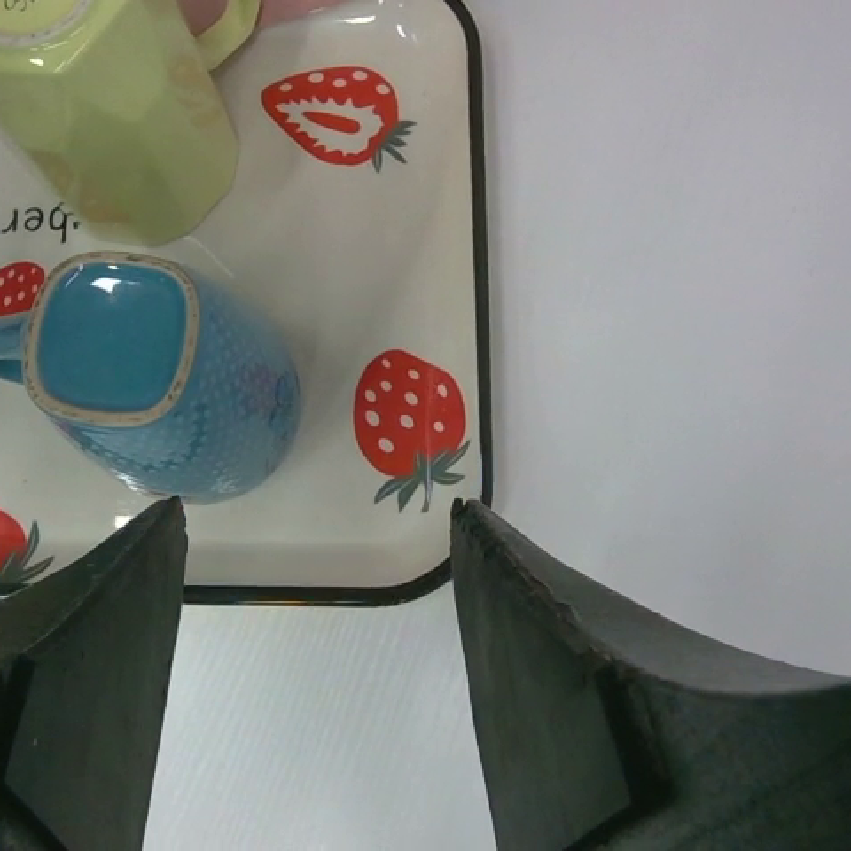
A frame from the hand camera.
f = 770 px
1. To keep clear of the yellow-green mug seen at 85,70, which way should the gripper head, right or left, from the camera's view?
Right
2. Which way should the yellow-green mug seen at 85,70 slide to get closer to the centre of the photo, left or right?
Right
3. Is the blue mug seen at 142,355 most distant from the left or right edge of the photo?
Right
